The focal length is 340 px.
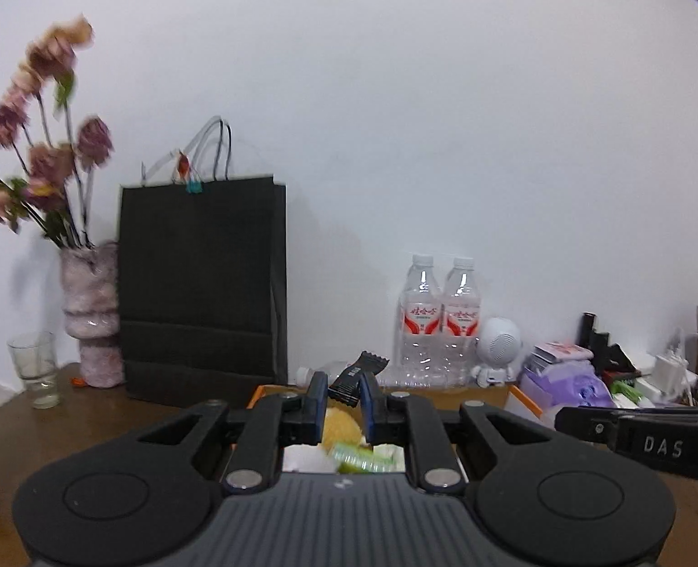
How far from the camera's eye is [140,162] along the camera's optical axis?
0.495 m

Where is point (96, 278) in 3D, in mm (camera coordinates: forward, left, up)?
(415, 386, 11)

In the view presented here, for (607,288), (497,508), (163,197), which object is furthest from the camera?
(607,288)

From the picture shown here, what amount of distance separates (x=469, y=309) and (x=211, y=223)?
388 mm

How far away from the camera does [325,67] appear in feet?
1.577

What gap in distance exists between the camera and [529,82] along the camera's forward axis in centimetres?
48.7

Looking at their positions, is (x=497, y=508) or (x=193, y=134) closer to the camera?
(x=497, y=508)

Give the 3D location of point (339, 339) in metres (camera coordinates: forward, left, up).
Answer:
(0.554, 0.016, -0.091)

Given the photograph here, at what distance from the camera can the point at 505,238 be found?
533mm

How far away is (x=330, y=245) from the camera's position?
530 millimetres

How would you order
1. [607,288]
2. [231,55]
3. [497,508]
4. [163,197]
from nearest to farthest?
[497,508]
[163,197]
[231,55]
[607,288]

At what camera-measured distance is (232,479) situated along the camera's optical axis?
2.20 inches

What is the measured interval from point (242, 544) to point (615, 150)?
31.87 inches

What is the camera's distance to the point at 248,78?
0.479 m

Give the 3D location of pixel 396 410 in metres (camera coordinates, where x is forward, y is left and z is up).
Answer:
(0.098, -0.015, -0.039)

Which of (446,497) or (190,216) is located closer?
(446,497)

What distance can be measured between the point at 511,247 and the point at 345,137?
1.090 ft

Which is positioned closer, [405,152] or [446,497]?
[446,497]

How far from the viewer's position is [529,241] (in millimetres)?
535

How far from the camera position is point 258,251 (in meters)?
0.410

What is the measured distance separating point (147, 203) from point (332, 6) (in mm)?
464

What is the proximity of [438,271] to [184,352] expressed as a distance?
0.406 metres

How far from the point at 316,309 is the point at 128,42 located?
26.57 inches
